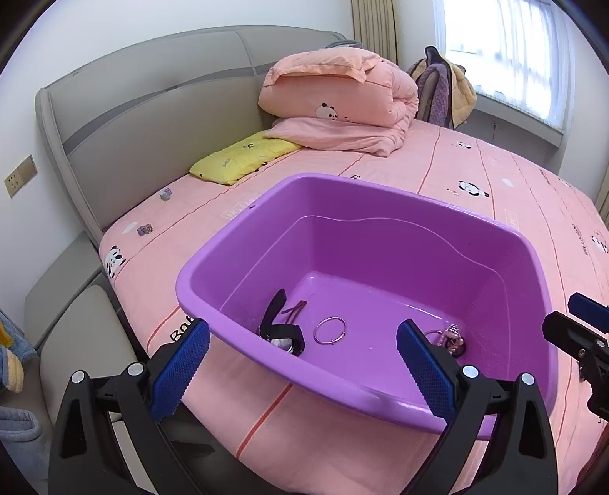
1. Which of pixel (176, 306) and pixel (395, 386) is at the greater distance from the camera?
When pixel (176, 306) and pixel (395, 386) are compared by camera distance, the farther is pixel (176, 306).
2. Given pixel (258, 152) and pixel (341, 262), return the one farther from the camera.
Out of pixel (258, 152) and pixel (341, 262), the one further from the camera is pixel (258, 152).
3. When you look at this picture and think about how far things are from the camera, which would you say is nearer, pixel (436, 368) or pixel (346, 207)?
Out of pixel (436, 368) and pixel (346, 207), closest to the camera is pixel (436, 368).
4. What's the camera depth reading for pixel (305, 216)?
The distance between the lens and pixel (305, 216) is 0.361 meters.
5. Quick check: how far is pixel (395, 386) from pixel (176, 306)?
Taking depth into account, pixel (395, 386) and pixel (176, 306) are 0.398 meters apart.
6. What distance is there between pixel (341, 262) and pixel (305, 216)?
The real-world distance between pixel (341, 262) and pixel (305, 216) is approximately 0.100 meters.
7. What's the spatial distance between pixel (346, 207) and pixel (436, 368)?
In the real scene, pixel (346, 207) and pixel (436, 368) are separated by 0.283 meters, point to point.
